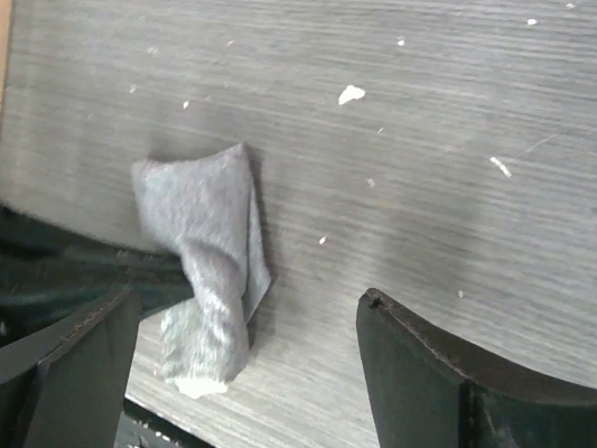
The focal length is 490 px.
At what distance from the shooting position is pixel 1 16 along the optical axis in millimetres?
267

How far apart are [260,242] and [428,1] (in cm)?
11.9

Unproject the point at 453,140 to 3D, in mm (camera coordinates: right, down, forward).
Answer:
(59, -32, 193)

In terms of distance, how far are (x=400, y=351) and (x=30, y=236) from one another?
5.63 inches

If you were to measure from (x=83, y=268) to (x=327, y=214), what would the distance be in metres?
0.104

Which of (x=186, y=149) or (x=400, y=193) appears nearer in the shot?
(x=400, y=193)

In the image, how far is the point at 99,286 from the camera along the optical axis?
183 millimetres

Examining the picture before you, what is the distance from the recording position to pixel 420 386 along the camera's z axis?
0.097 metres

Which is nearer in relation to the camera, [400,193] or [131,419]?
[400,193]

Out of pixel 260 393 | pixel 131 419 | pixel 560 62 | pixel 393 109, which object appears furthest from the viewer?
pixel 131 419

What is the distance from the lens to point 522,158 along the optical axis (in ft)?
0.607

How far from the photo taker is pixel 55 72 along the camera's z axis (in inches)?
10.48

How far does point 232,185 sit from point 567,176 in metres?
0.129

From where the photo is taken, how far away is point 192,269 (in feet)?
0.671

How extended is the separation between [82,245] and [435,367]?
0.491 ft

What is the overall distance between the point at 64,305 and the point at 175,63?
0.416 feet

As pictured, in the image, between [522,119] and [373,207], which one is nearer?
[522,119]

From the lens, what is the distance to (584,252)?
18.1cm

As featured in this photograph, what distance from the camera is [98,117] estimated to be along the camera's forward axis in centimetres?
25.8

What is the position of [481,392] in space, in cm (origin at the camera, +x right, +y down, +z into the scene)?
(2.7, 2.5, 7.3)

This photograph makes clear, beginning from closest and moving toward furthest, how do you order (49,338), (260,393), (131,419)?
1. (49,338)
2. (260,393)
3. (131,419)

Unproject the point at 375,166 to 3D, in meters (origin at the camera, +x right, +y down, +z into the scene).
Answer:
(0.031, -0.024, 0.205)

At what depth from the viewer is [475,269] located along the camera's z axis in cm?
19.5
